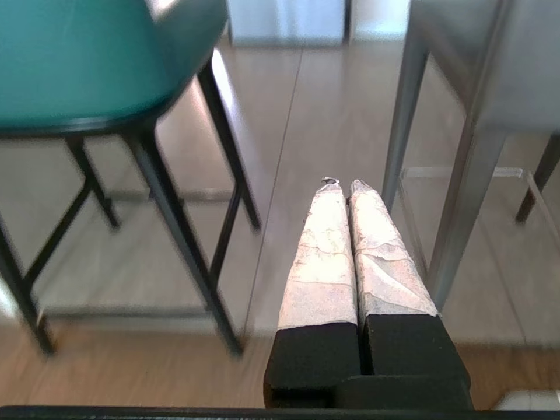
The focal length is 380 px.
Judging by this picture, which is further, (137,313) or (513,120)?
(137,313)

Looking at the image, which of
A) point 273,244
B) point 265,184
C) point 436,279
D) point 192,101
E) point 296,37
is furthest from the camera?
point 296,37

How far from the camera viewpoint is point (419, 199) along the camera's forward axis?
1.115 m

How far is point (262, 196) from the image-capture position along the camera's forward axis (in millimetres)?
1177

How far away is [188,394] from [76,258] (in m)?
0.511

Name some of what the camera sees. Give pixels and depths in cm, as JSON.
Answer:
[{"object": "teal stool", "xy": [48, 58], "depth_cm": 37.8}]

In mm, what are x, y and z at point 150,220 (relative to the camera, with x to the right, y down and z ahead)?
(-370, 32, 1132)

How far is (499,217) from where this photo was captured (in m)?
1.032

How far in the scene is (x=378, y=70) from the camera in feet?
5.947

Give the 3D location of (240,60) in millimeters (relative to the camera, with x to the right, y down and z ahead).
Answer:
(-199, -769, 1989)

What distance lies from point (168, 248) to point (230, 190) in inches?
11.05

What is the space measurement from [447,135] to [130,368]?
4.060 feet

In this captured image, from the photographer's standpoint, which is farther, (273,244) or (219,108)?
(273,244)

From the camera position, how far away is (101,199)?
100.3 centimetres

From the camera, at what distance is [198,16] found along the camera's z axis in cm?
55.1

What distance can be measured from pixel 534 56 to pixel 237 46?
200.6cm

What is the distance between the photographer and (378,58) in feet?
6.292

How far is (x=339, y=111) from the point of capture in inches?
60.73
